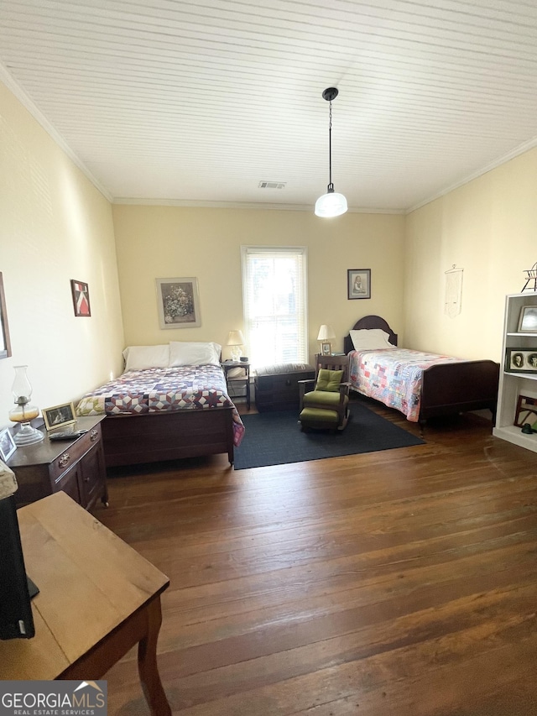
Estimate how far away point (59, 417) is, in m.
2.057
